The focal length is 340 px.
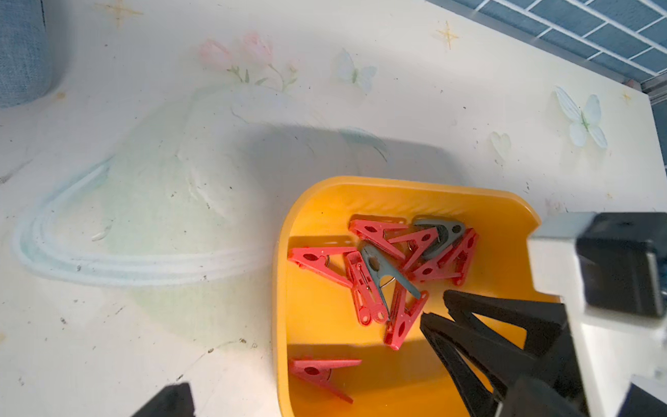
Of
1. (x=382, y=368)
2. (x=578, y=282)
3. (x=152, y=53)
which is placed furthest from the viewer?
(x=382, y=368)

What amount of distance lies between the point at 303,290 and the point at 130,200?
13.3cm

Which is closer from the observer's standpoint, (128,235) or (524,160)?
(128,235)

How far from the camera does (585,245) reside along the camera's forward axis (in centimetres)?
13.3

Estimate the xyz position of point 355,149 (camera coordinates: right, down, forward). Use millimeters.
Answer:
(21, -51, 314)

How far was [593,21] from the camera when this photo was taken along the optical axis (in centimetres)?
46.0

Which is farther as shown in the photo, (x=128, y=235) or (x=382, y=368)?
(x=382, y=368)

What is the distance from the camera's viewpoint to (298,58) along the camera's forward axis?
0.307 meters

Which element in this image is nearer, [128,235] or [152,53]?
[128,235]

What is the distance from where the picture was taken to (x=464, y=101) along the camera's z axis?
381 mm

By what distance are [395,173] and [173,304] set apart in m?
0.209

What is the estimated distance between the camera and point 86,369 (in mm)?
216

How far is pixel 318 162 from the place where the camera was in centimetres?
29.7

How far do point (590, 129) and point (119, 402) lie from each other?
607mm

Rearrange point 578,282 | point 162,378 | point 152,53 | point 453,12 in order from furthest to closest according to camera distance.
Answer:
point 453,12 → point 152,53 → point 162,378 → point 578,282

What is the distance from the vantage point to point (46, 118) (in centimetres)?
22.7

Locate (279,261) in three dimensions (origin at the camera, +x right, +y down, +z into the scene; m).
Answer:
(-0.031, 0.029, 0.203)

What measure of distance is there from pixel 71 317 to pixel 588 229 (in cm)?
28.0

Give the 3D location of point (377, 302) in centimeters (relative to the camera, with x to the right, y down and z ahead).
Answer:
(3.7, 7.3, 28.7)

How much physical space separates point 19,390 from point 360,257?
0.721 ft

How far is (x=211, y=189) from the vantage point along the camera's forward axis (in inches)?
10.21

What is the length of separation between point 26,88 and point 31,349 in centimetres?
14.1

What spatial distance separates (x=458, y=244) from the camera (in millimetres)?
324
